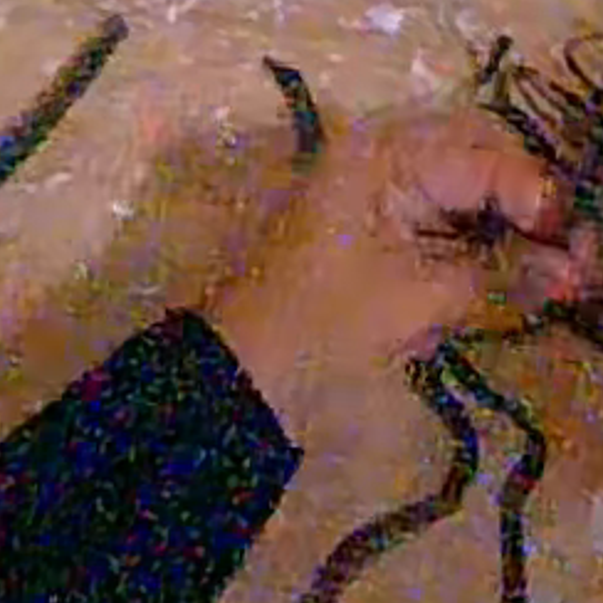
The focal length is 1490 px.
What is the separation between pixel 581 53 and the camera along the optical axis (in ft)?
1.66

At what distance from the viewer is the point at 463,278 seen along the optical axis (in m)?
0.48

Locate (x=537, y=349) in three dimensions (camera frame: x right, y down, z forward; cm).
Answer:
(7.4, 1.5, 46.3)

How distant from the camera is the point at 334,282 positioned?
1.578ft

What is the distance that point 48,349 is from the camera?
47.5 centimetres

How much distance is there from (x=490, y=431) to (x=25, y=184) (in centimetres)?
17.5

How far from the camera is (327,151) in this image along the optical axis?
0.50 meters

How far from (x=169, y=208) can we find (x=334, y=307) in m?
0.07

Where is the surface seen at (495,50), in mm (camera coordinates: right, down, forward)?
(67, -87, 512)

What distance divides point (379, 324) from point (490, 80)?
10.0 centimetres

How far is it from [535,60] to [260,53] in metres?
0.10

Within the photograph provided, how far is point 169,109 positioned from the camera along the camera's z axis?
51.1cm

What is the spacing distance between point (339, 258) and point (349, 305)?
0.058 feet

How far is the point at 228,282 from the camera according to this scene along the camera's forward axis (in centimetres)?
48.3

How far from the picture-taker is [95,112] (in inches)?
20.15

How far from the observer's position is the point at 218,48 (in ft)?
1.71

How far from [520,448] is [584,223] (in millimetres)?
82

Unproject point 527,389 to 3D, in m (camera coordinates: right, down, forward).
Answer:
(0.070, 0.027, 0.457)
